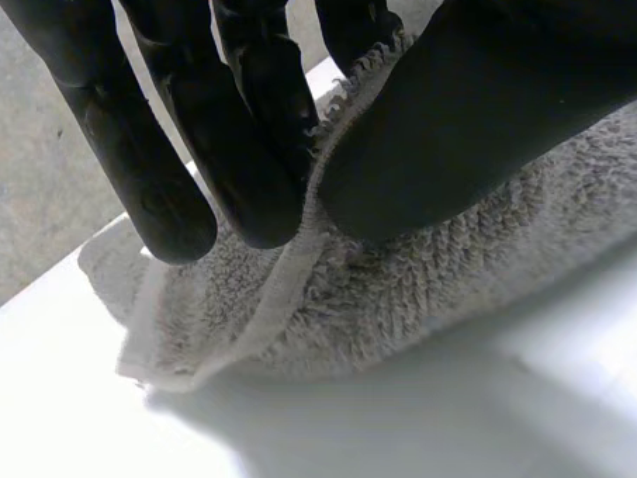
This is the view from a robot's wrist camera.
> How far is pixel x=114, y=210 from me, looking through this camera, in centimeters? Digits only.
59.3
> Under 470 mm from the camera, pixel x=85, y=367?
Yes
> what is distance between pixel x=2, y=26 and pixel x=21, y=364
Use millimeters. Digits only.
326
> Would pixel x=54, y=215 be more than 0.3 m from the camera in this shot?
Yes
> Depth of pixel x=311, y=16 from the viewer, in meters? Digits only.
0.643
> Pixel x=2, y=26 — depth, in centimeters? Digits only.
51.9
